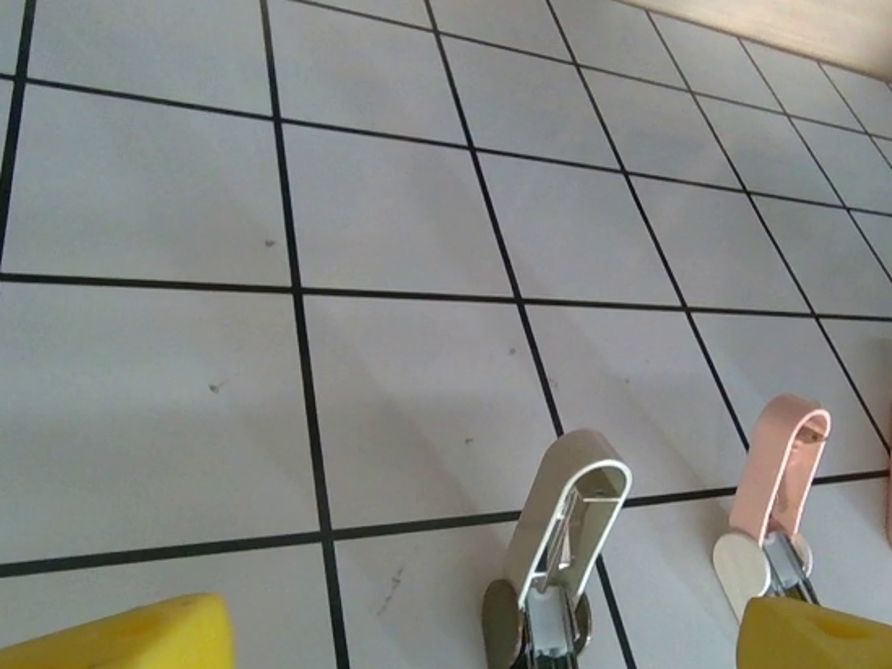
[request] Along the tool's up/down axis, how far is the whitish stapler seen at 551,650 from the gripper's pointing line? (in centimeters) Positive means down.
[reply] 8.7
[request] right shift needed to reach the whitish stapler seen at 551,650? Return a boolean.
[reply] true
